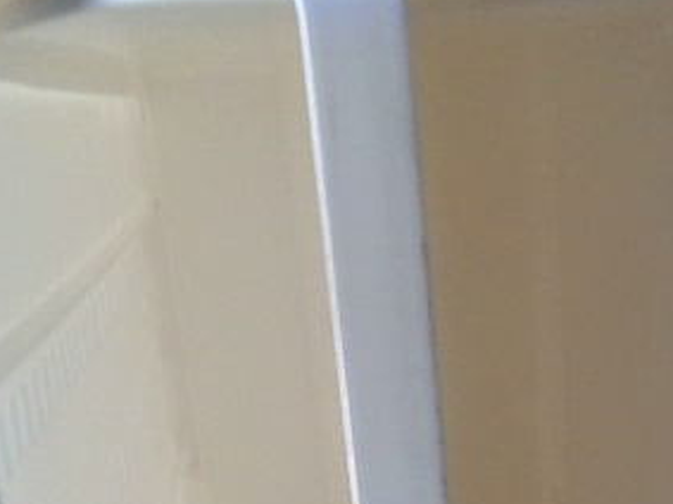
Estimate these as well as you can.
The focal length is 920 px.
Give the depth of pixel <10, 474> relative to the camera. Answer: 17.3 cm.
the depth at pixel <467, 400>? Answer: 18.9 cm.
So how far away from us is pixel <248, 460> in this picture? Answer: 48.0 cm.
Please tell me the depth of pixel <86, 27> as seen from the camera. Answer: 16.3 cm.
